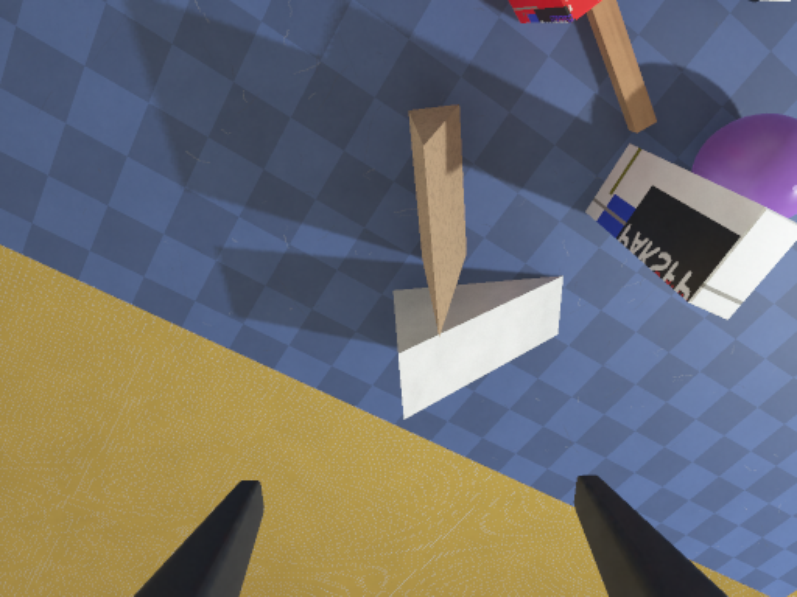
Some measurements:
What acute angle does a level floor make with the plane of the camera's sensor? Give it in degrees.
28°

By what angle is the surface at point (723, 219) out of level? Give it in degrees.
90°

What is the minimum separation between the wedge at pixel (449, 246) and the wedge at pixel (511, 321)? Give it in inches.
0.8 inches

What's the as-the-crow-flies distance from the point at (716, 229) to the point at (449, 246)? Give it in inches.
4.6 inches

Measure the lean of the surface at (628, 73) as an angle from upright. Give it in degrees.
90°

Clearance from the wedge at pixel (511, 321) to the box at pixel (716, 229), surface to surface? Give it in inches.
1.7 inches

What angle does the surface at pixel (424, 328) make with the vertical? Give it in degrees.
0°

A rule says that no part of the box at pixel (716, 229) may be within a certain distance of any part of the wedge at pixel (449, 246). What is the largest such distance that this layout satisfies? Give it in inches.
2.9 inches

